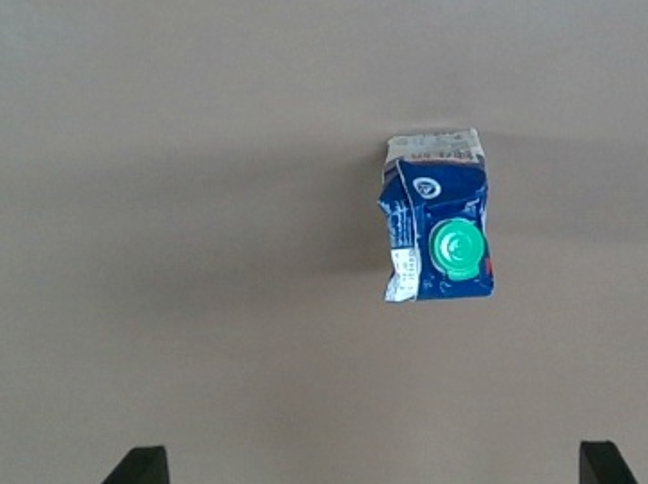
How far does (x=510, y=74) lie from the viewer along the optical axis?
0.556 meters

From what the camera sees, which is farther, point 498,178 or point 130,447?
point 130,447

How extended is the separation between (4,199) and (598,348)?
552 millimetres

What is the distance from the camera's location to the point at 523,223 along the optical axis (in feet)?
1.943

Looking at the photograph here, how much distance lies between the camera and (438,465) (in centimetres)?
67.6

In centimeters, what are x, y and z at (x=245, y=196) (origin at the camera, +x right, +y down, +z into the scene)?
(-6.7, -4.1, 62.4)

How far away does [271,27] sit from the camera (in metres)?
0.576

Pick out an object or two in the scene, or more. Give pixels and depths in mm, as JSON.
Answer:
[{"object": "milk", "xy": [437, 241], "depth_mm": 402}]

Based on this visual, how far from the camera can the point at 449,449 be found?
0.669 m

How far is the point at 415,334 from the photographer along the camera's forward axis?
638 mm

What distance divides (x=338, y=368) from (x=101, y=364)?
224mm

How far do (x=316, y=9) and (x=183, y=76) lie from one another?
0.415ft

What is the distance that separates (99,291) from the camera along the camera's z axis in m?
0.672

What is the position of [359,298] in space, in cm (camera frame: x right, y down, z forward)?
(3.4, 5.1, 63.6)

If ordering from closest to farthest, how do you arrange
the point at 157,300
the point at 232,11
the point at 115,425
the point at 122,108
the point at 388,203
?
the point at 388,203 → the point at 232,11 → the point at 122,108 → the point at 157,300 → the point at 115,425

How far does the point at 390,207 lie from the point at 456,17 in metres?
0.231

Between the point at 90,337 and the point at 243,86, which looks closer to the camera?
the point at 243,86

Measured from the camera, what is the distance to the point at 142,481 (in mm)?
143
